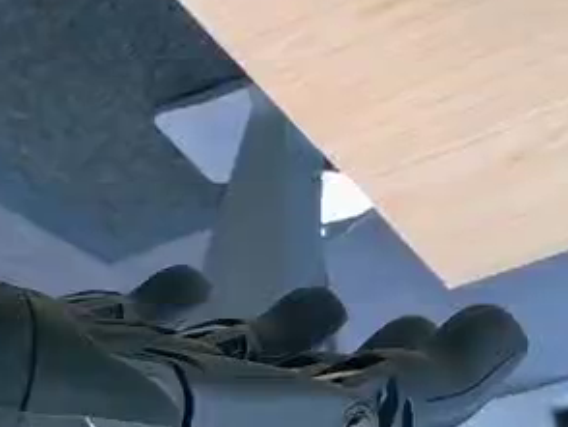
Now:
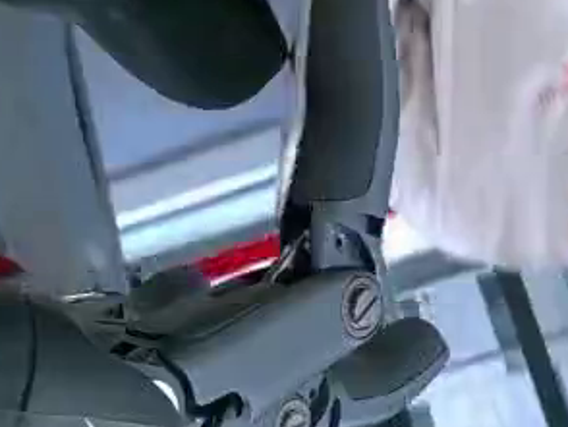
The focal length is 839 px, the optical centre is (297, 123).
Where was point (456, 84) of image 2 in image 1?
out of view
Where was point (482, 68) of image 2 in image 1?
out of view
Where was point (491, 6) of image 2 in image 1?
out of view
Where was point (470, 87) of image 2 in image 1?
out of view
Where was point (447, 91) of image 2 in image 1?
out of view
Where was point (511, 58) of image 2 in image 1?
out of view
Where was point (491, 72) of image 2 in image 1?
out of view
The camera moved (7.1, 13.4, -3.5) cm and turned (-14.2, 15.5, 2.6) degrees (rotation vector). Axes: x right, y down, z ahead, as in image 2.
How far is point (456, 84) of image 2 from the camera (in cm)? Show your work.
In image 1: out of view, so can't triangulate
Depth by eye ≈ 96.4 cm
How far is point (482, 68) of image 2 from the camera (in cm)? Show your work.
In image 1: out of view, so can't triangulate
Depth by eye ≈ 95.4 cm
